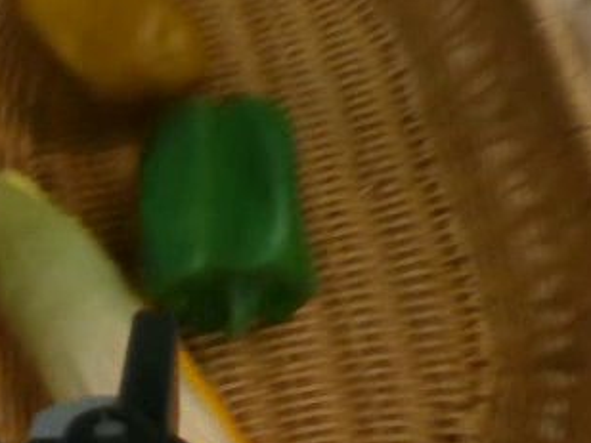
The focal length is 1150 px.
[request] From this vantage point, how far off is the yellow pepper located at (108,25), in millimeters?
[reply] 456 millimeters
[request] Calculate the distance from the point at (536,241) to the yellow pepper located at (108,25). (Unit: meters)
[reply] 0.186 meters
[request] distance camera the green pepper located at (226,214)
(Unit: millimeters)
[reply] 416 millimeters
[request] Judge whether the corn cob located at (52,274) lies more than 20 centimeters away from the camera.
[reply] yes
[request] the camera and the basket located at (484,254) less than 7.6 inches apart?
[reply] no
